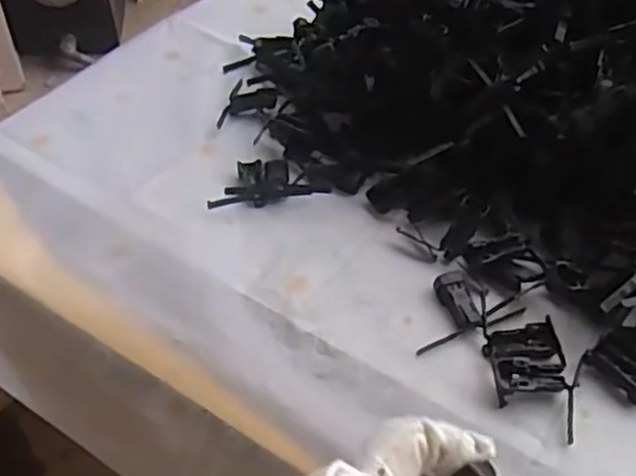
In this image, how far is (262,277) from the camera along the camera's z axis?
0.508 meters

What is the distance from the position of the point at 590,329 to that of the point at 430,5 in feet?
0.926

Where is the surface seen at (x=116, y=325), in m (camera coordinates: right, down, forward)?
(-0.134, 0.059, 0.466)

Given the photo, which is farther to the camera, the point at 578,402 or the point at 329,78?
the point at 329,78

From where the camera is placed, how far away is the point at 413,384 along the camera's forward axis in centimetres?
44.6

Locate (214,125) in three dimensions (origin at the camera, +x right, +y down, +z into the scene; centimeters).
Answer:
(-9.4, -10.3, 63.9)

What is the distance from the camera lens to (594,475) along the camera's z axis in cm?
40.6

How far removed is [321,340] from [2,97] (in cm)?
45.3

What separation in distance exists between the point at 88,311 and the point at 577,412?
0.327 metres

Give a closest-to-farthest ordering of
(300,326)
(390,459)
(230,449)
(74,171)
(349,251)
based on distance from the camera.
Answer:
(390,459) < (230,449) < (300,326) < (349,251) < (74,171)

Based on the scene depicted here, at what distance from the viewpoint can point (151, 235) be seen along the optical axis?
52.6 centimetres

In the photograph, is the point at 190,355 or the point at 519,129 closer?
the point at 190,355

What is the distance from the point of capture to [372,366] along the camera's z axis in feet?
1.494

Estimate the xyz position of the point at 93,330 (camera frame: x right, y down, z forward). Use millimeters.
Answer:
(-150, 62, 468)

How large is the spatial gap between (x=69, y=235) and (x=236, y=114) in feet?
0.656

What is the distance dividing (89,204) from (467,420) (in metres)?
0.328

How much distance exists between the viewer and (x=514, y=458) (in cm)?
41.0

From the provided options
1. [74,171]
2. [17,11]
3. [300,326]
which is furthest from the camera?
[17,11]

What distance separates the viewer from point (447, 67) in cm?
54.5

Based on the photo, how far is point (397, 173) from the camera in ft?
1.830

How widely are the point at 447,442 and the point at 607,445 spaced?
0.200 metres

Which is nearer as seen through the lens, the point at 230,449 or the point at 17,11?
the point at 230,449

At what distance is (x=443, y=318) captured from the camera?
0.480 m
